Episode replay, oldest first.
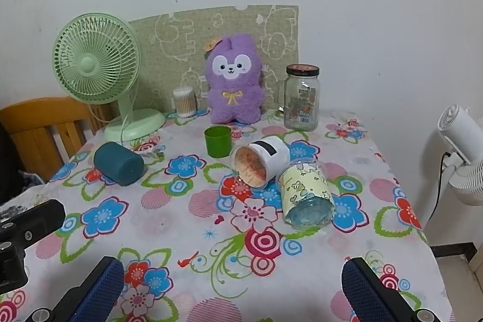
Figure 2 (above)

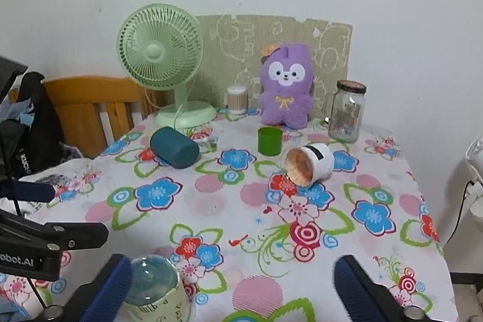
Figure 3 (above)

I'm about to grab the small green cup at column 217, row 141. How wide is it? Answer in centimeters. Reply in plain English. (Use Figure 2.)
I'd put it at 4.9 cm.

